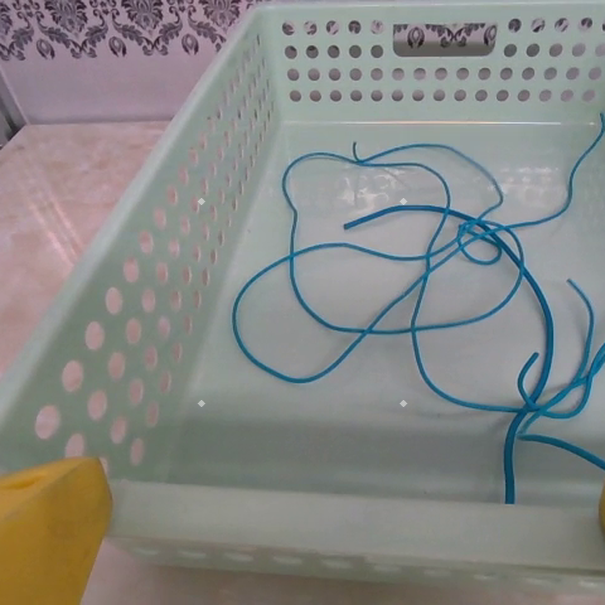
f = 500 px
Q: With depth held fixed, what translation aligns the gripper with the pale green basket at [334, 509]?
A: 4 millimetres to the left / 9 millimetres down
